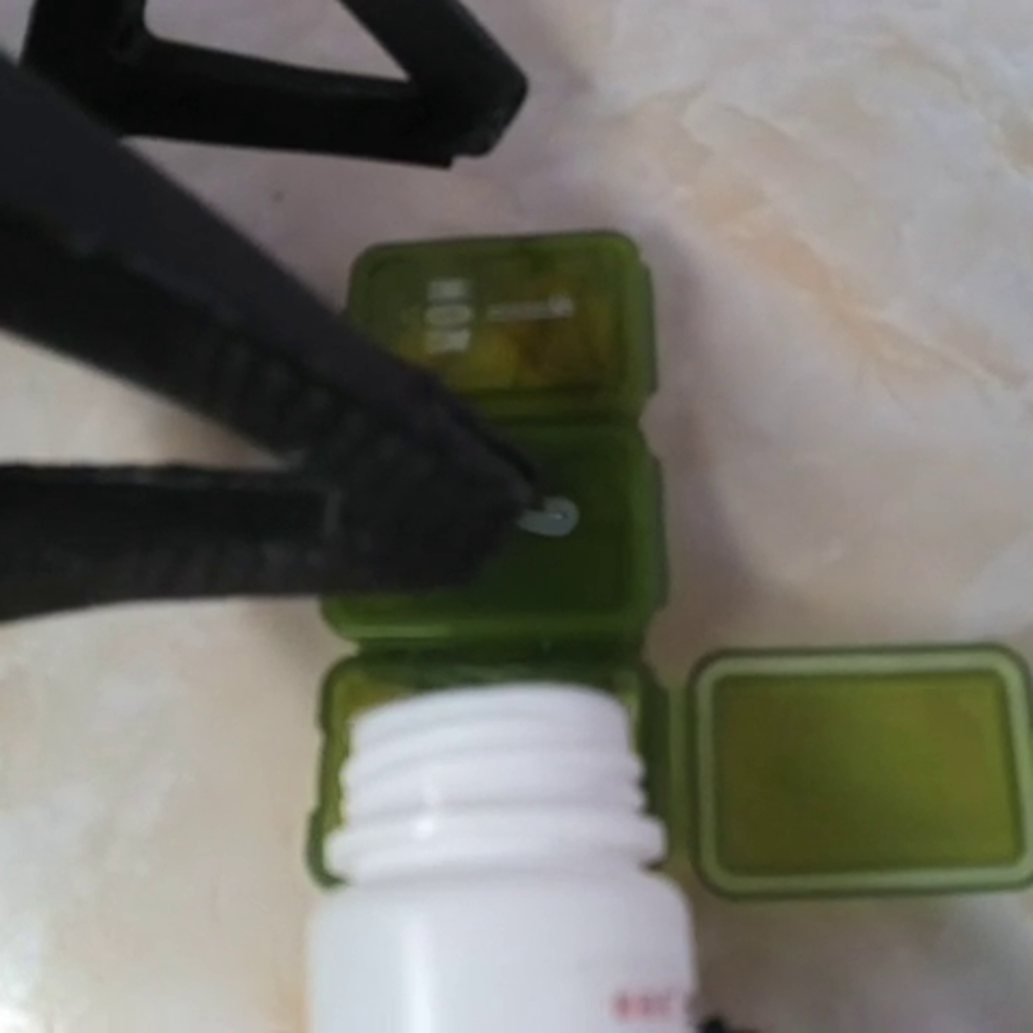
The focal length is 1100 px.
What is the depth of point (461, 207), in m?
0.183
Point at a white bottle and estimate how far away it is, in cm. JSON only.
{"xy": [491, 861], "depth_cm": 8.2}
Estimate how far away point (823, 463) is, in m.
0.155
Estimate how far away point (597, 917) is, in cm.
7.9
